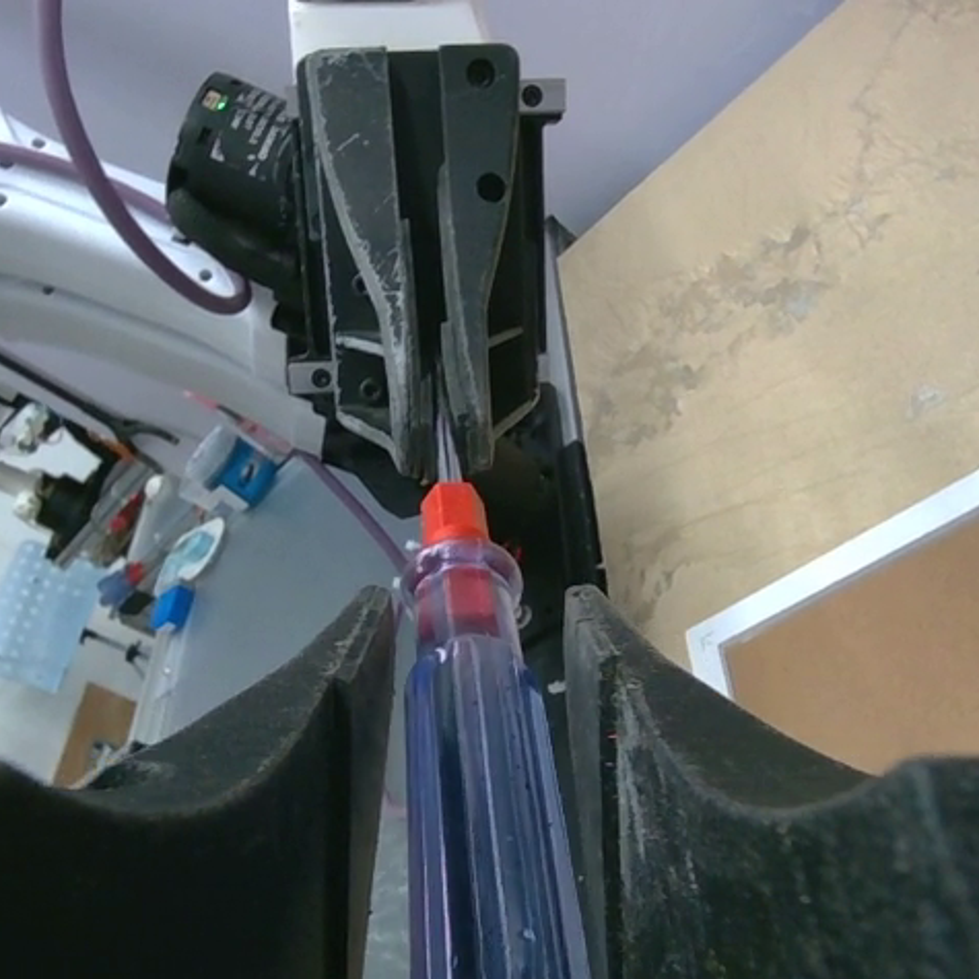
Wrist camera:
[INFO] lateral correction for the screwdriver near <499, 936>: right 3 mm
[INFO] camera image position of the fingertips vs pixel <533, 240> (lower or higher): lower
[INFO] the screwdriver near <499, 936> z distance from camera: 99 mm
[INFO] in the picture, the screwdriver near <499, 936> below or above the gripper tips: below
